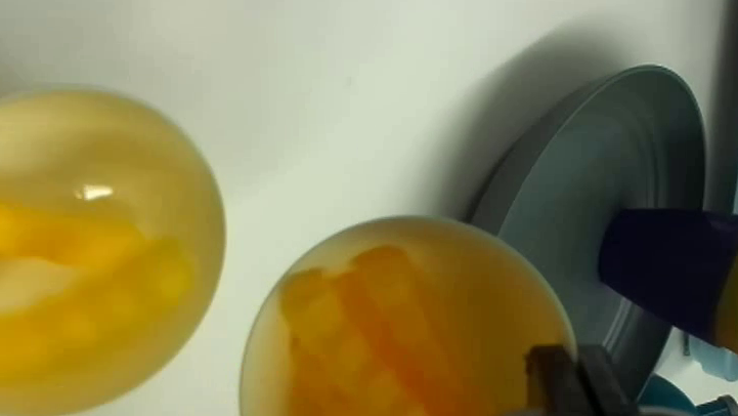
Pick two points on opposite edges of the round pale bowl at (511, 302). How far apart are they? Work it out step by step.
Actual span ≈ 7.5 cm
Opposite edges: (240, 403), (545, 281)
Span in the image = √((545 - 240)² + (403 - 281)²) = 328 px
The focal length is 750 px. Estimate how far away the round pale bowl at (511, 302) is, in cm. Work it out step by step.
Distance from the camera = focal length · actual span / span in the image = 750 · 7.5 / 328 = 17.1 cm
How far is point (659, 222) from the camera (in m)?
0.450
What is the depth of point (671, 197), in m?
0.482
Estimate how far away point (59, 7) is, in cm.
19.6
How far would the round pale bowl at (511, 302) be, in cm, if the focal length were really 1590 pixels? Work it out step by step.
Distance from the camera = focal length · actual span / span in the image = 1590 · 7.5 / 328 = 36.4 cm
